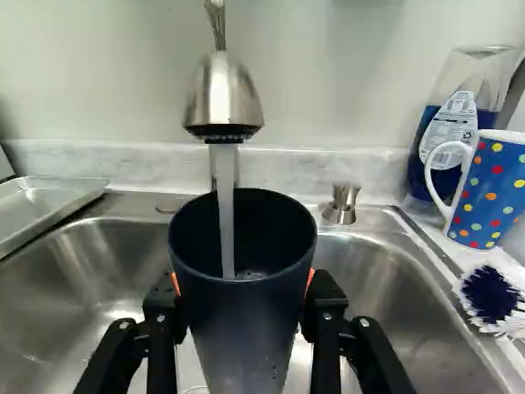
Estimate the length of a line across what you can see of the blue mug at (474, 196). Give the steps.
Actual span ≈ 13.3 cm
Edges: (474, 146), (474, 247)
Span in pixels = 247 - 146 = 101 px
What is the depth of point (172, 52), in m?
0.367
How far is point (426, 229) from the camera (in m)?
0.334
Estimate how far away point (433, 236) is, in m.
0.319
